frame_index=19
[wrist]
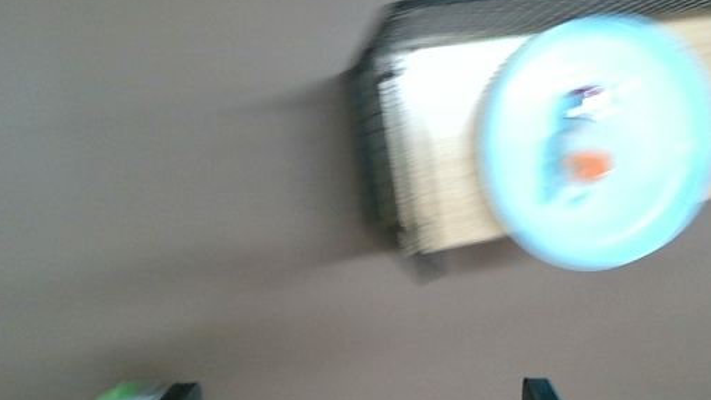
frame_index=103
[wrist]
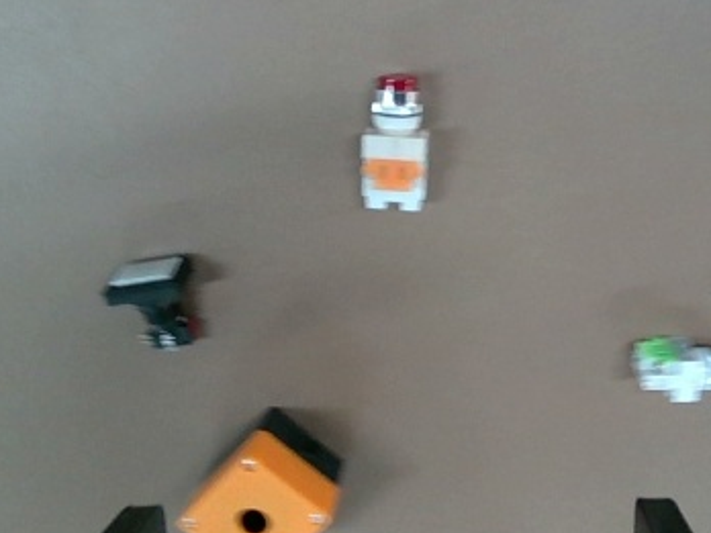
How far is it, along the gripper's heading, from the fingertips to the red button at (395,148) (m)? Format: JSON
{"answer_m": 0.323}

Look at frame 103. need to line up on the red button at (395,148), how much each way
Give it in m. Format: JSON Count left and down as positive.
{"left_m": 0.027, "down_m": -0.078}

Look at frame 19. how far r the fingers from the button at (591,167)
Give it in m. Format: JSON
{"answer_m": 0.295}

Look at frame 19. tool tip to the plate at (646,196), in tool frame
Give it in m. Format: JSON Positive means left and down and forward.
{"left_m": -0.200, "down_m": -0.033, "forward_m": 0.257}

